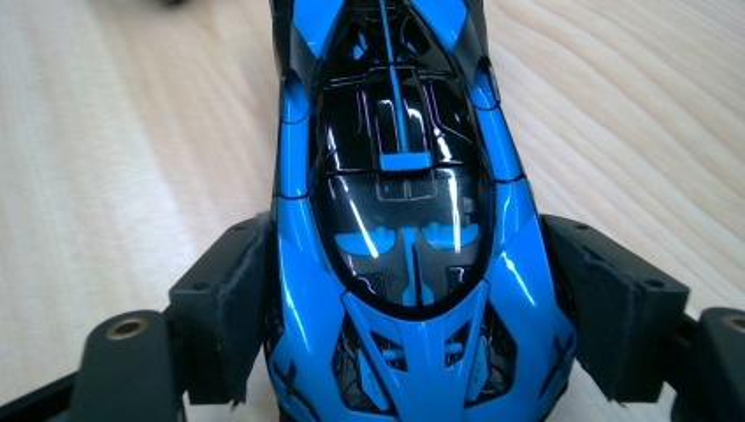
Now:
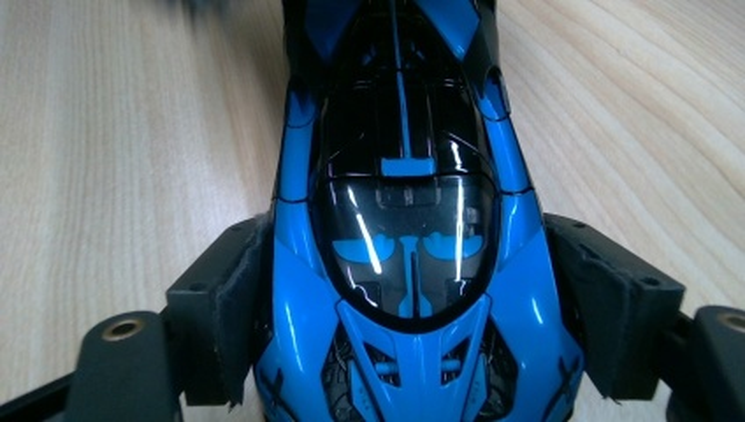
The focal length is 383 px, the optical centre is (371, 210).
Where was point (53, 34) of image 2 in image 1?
out of view
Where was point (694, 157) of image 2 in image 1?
out of view
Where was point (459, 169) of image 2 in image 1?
moved
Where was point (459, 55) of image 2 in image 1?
moved
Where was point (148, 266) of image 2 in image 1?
[44, 134]
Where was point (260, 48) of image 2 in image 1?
out of view
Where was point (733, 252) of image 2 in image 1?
[497, 49]
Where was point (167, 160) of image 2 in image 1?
[49, 61]
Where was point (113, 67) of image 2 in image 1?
out of view
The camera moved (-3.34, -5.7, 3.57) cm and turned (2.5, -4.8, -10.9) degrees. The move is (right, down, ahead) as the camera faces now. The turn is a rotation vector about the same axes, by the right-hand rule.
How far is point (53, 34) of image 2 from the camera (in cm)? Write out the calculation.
Same point in image 1: out of view, so can't triangulate
Depth ≈ 15.7 cm
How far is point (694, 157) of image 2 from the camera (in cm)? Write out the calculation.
Same point in image 1: out of view, so can't triangulate
Depth ≈ 12.7 cm
